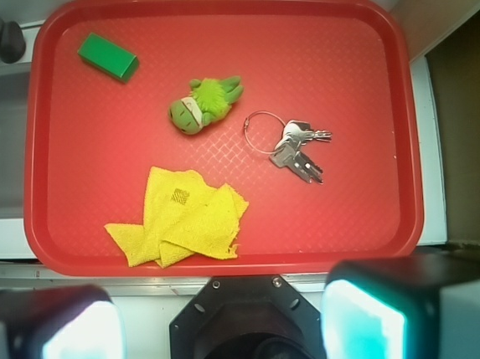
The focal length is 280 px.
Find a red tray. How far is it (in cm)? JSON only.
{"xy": [223, 263], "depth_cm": 26.3}
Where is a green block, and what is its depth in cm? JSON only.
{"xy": [106, 57], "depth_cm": 27.8}
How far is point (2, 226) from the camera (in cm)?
28.4
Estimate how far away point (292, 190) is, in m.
0.280
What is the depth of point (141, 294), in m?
0.275
